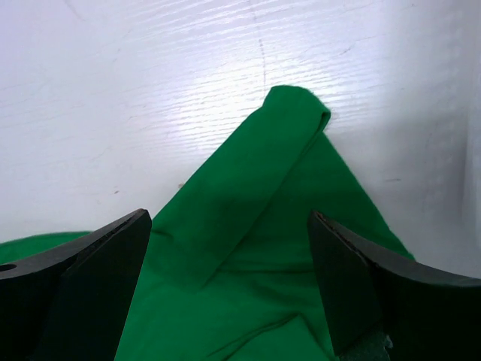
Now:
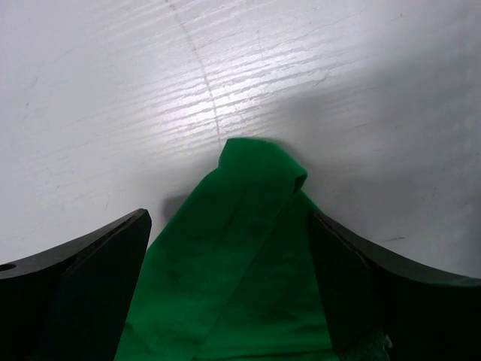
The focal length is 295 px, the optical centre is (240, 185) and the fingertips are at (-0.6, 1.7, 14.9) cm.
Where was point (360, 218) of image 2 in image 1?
[366, 159]
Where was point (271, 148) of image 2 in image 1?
[306, 92]
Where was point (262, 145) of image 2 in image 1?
[299, 90]
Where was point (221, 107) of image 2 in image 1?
[269, 64]
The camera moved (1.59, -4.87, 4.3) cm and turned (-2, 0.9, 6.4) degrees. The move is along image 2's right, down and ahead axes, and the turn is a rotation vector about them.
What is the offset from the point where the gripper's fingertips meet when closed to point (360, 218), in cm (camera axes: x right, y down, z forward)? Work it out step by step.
Same point in image 1: (366, 159)
Lens distortion: small
Corrected for the turn = (366, 159) rotated by (2, -0.9, -6.4) degrees = (357, 135)
Parallax in y = 135 - 218 = -83 px
Pixels from centre = 135 - 185 = -50 px
Depth = (focal length * move down - pixels from centre * move ahead) / parallax = (295 * (-4.87) - (-50) * 4.3) / (-83) = (-1436.65 - (-215)) / (-83) = -1221.65 / (-83) = 14.7 cm
Right of the camera = (x - centre x) * depth / focal length = (360 - 240) * 14.7 / 295 = 6.0 cm
Down from the camera = (y - centre y) * depth / focal length = (218 - 185) * 14.7 / 295 = 1.6 cm
Offset = (right, down, depth) - fingertips = (6.0, 1.6, 14.7) - (-0.6, 1.7, 14.9) = (6.6, -0.1, -0.2) cm
Would closing now pinch that exact spot? no
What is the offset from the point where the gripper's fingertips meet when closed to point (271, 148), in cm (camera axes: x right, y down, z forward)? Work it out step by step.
Same point in image 1: (306, 92)
Lens distortion: small
Corrected for the turn = (306, 92) rotated by (2, -0.9, -6.4) degrees = (290, 74)
Parallax in y = 74 - 148 = -74 px
Pixels from centre = 74 - 185 = -111 px
Depth = (focal length * move down - pixels from centre * move ahead) / parallax = (295 * (-4.87) - (-111) * 4.3) / (-74) = (-1436.65 - (-477.3)) / (-74) = -959.35 / (-74) = 13.0 cm
Right of the camera = (x - centre x) * depth / focal length = (271 - 240) * 13.0 / 295 = 1.4 cm
Down from the camera = (y - centre y) * depth / focal length = (148 - 185) * 13.0 / 295 = -1.6 cm
Offset = (right, down, depth) - fingertips = (1.4, -1.6, 13.0) - (-0.6, 1.7, 14.9) = (2.0, -3.3, -1.9) cm
Would closing now pinch that exact spot? no
